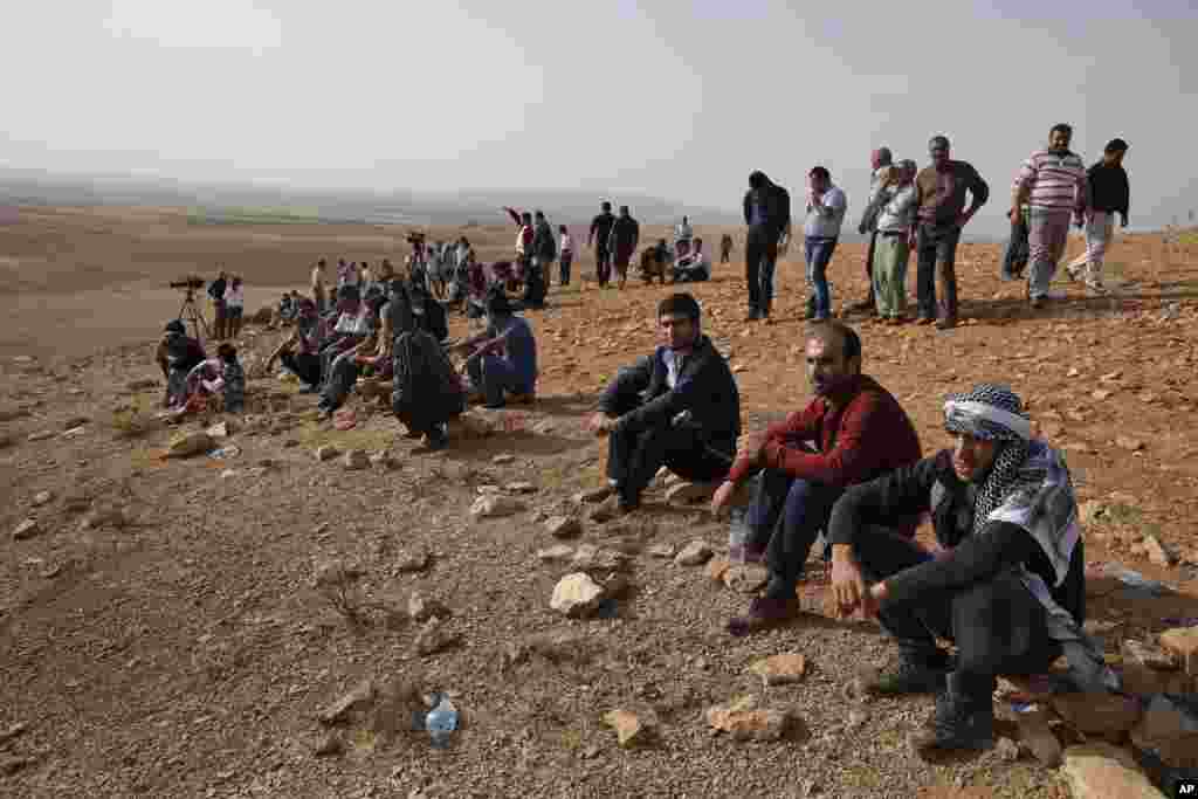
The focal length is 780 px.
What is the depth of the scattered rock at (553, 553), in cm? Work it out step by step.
Edge pixels: (536, 556), (575, 549)
Actual size ~ 22.4 cm
Size in the image = sqrt((575 - 536)**2 + (556 - 549)**2) = 40 px
Depth = focal length * actual size / size in the image = 780 * 22.4 / 40 = 436.8 cm
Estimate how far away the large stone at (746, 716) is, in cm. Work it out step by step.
Edge pixels: (705, 714), (796, 722)
Actual size ~ 34.3 cm
Size in the image = sqrt((796 - 705)**2 + (722 - 714)**2) = 91 px
Depth = focal length * actual size / size in the image = 780 * 34.3 / 91 = 294.0 cm
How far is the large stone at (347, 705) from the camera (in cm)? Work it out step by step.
Edge pixels: (321, 723), (375, 683)
Actual size ~ 28.2 cm
Size in the image = sqrt((375 - 321)**2 + (723 - 683)**2) = 67 px
Depth = focal length * actual size / size in the image = 780 * 28.2 / 67 = 328.3 cm
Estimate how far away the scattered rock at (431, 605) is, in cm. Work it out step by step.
Edge pixels: (408, 597), (450, 616)
Actual size ~ 23.5 cm
Size in the image = sqrt((450 - 408)**2 + (616 - 597)**2) = 46 px
Depth = focal length * actual size / size in the image = 780 * 23.5 / 46 = 398.5 cm
